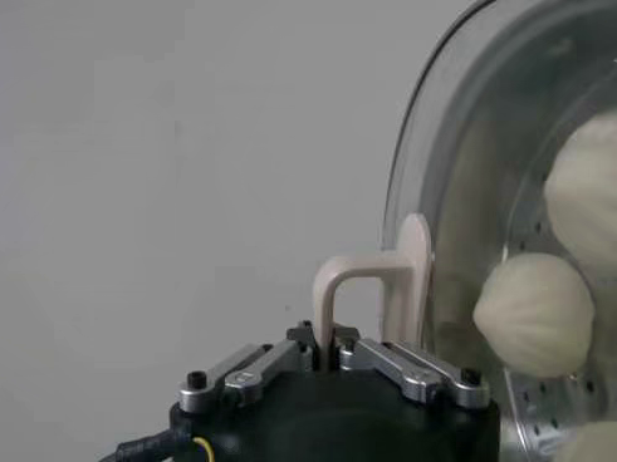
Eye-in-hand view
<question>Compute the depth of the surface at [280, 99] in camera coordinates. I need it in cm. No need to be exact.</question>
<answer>about 50 cm</answer>
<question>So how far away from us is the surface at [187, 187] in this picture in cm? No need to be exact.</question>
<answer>about 51 cm</answer>
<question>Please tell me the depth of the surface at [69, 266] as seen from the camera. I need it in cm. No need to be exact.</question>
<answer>about 52 cm</answer>
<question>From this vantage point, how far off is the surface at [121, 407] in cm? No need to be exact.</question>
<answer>about 54 cm</answer>
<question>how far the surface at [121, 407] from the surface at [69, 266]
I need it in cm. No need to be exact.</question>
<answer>about 20 cm</answer>
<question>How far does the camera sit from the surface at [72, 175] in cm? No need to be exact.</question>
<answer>about 51 cm</answer>
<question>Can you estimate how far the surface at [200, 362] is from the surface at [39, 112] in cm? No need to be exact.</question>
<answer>about 37 cm</answer>
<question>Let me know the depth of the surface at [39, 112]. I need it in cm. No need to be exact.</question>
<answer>about 50 cm</answer>
